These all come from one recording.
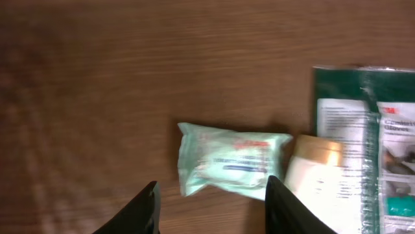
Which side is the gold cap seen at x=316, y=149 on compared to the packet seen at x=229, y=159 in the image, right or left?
right

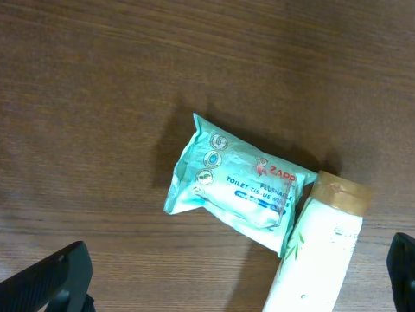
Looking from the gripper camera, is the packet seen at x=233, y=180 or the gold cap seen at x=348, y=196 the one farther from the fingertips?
the gold cap

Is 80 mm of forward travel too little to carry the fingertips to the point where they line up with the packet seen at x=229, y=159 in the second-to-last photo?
yes

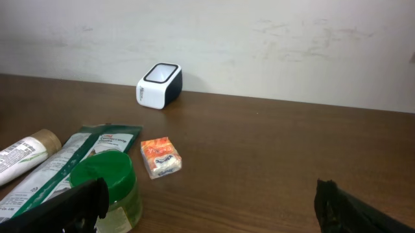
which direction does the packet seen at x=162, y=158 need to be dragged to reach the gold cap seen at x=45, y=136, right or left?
left

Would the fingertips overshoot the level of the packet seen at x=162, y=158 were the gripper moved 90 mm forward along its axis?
no

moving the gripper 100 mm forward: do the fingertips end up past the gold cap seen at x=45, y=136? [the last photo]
no

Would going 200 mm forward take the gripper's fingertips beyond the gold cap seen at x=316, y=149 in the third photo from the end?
yes

